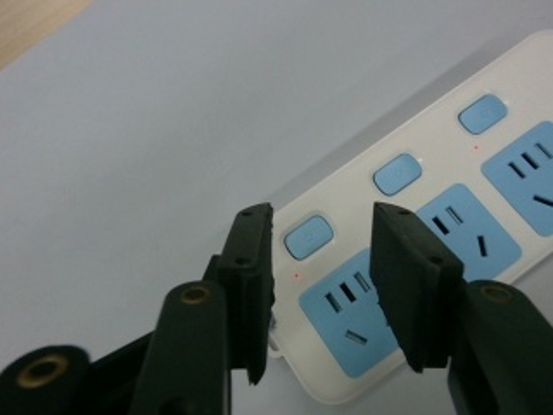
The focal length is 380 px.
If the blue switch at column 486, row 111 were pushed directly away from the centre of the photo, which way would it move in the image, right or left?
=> right
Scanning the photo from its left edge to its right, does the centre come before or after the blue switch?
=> before
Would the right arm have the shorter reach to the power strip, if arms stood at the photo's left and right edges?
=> yes
